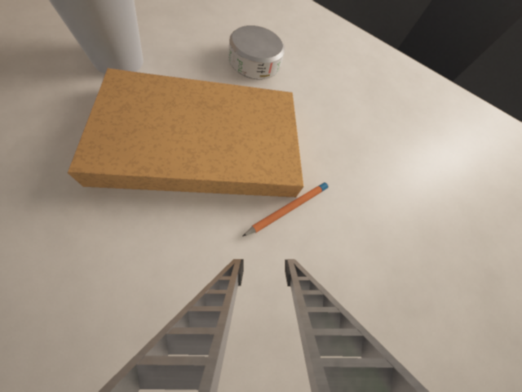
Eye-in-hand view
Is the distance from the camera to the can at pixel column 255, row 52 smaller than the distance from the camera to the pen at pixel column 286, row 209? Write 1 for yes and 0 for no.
0

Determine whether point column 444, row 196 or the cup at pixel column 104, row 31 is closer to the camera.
The cup at pixel column 104, row 31, by the look of it.

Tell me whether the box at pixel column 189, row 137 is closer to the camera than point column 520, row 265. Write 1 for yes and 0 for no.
1

